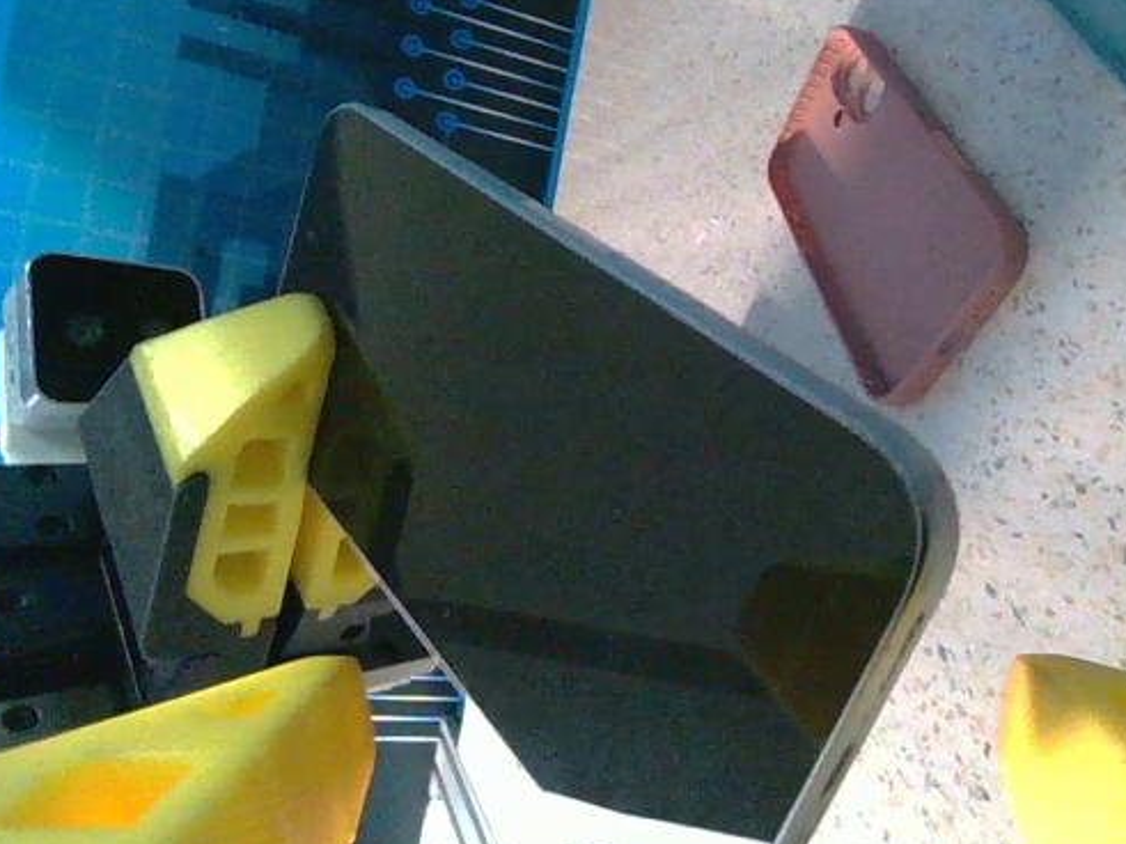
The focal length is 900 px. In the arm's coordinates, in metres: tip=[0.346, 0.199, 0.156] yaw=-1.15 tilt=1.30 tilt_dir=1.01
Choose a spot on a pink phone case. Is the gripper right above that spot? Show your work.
Pink phone case: pixel (913, 246)
Where the gripper would land: (746, 706)
Offset right in the image ≈ -0.103 m (measured in the arm's xy plane; from this camera angle, the point appears right of the landing spot)
Offset up in the image ≈ 0.163 m
Image right, in the arm's axes = (cos(yaw), sin(yaw)) = (cos(-1.15), sin(-1.15)) = (0.408, -0.913)
Image up, in the arm's axes = (-sin(yaw), cos(yaw)) = (0.913, 0.408)
Move = offset right × image right + offset up × image up = -0.103 × (0.408, -0.913) + 0.163 × (0.913, 0.408) = (0.107, 0.161) m
Goal = tip + move = (0.346, 0.199) + (0.107, 0.161) = (0.453, 0.360) m
Distance to move = √(0.107² + 0.161²) = 0.193 m
Lined up (within 0.02 m)? 0.193 ≥ 0.02, so no
